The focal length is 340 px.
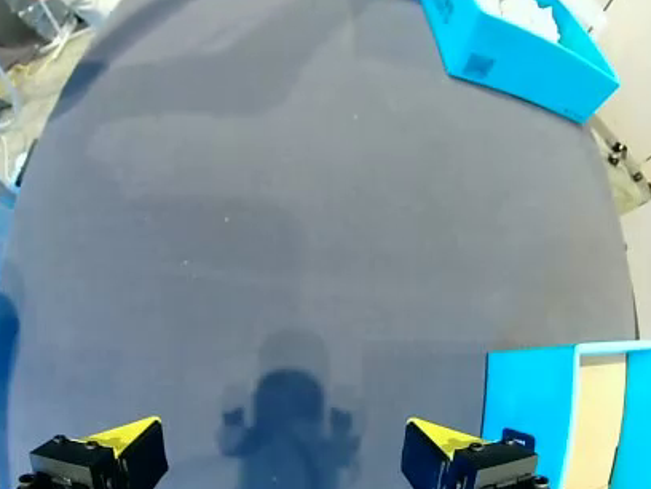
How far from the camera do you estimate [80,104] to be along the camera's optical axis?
0.401 meters

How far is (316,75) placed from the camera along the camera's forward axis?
0.434 m

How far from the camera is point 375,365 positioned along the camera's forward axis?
31.9 centimetres

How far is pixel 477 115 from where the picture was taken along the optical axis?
442mm

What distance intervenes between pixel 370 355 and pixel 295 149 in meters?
0.246

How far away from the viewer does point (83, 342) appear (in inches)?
11.57

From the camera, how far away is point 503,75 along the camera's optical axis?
43.5cm

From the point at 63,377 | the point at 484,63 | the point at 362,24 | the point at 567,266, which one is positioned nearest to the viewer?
the point at 63,377

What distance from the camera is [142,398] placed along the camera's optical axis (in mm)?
283

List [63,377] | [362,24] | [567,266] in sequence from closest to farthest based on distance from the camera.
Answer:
[63,377]
[567,266]
[362,24]

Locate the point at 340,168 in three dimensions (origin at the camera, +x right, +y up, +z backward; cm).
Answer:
(1.9, 8.9, -38.6)

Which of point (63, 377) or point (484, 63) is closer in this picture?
point (63, 377)

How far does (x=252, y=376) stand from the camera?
0.998ft

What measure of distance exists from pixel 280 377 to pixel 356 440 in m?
0.101

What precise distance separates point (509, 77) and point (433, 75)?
0.131 m

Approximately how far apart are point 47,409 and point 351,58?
630mm

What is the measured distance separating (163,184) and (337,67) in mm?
290

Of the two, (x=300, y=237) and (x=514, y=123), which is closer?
(x=300, y=237)

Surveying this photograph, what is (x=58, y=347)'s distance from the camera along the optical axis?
0.942 ft

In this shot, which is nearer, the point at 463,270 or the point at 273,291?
the point at 273,291

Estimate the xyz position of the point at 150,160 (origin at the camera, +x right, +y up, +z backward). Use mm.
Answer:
(-212, 113, -372)

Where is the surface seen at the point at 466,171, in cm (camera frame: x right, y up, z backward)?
(18.3, 9.9, -40.4)

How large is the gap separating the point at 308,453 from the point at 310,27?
59.6cm
